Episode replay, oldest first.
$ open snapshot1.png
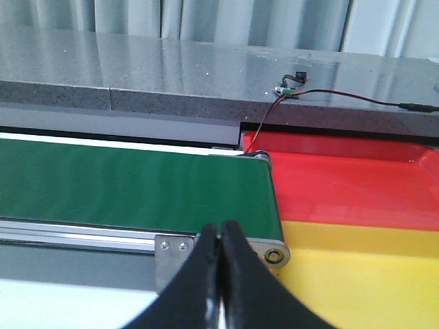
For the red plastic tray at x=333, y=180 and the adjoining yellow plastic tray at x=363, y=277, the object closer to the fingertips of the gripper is the adjoining yellow plastic tray.
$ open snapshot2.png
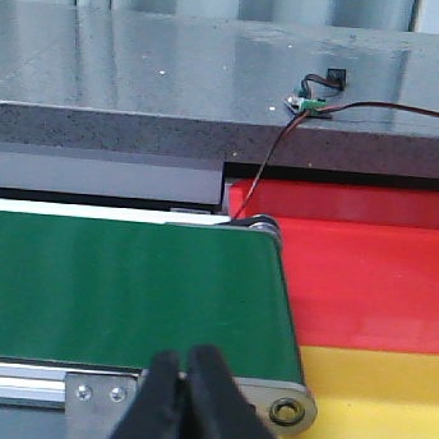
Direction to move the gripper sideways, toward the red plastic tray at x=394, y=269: right.
